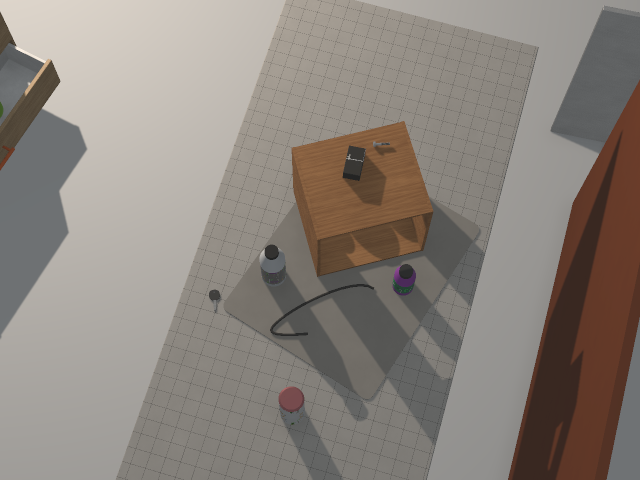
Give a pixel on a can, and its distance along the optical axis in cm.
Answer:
[291,405], 233.3 cm

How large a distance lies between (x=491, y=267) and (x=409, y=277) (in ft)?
3.406

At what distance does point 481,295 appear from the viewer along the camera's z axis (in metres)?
3.426

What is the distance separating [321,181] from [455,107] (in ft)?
1.617

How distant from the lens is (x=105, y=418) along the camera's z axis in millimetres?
3291

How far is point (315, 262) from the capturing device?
252.2 centimetres

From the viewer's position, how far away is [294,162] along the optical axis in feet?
7.998

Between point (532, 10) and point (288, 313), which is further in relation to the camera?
point (532, 10)

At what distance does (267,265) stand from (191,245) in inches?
41.83

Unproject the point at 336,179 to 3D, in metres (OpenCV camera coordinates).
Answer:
(0.034, -0.126, 2.399)

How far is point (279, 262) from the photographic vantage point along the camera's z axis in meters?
2.453

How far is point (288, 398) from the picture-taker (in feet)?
7.671

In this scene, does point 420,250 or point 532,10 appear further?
point 532,10

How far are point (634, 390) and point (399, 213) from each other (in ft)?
4.279

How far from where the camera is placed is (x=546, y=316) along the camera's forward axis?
339.4 cm

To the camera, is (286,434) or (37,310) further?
(37,310)

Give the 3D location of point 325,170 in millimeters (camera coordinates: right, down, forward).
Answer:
(11, -145, 2406)

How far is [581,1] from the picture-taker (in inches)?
149.07
